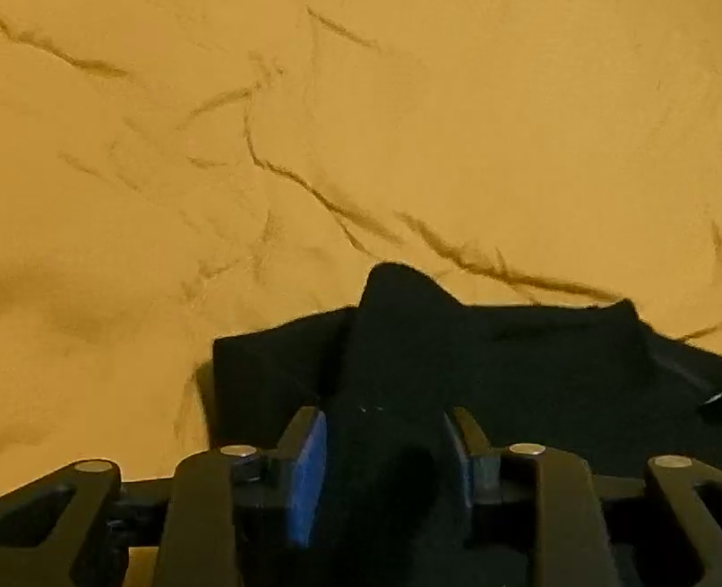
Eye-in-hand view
**Question:** Where in the image do you see a mustard bedspread, and how far from the camera (in metres)?
**Answer:** <117, 68>, 0.265 m

**Question:** Depth to pixel <91, 417>, please. Tell me briefly.
**Answer:** About 0.185 m.

